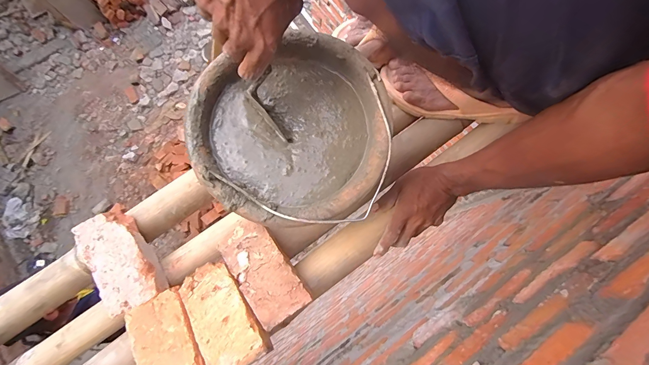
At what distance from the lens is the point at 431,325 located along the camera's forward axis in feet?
1.895

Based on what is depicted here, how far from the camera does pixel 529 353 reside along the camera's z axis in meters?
0.340

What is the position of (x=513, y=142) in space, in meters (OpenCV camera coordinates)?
(0.200, -0.042, 0.321)

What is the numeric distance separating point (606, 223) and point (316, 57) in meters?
0.524

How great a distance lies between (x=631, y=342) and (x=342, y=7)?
137.4cm

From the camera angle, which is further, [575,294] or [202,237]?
[202,237]

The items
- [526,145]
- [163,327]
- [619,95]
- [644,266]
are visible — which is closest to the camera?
[619,95]

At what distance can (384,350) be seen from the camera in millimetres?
623

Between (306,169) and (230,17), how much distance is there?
0.189 meters

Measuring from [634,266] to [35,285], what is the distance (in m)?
0.837

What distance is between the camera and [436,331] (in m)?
0.551

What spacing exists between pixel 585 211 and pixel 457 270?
301 mm

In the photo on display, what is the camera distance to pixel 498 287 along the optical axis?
54.1cm

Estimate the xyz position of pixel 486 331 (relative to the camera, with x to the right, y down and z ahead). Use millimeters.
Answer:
(234, 216, 440)

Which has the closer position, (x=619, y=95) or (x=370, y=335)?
(x=619, y=95)

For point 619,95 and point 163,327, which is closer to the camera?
point 619,95

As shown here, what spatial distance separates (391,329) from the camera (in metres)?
0.710

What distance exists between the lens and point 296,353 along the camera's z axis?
1.072m

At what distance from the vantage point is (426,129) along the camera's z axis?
0.539 meters

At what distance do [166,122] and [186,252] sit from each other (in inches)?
96.91

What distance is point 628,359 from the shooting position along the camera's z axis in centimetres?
26.2

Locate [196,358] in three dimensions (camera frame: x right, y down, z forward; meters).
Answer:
(-0.172, 0.236, 0.407)

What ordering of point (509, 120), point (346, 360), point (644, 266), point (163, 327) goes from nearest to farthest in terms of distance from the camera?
point (644, 266) → point (163, 327) → point (509, 120) → point (346, 360)
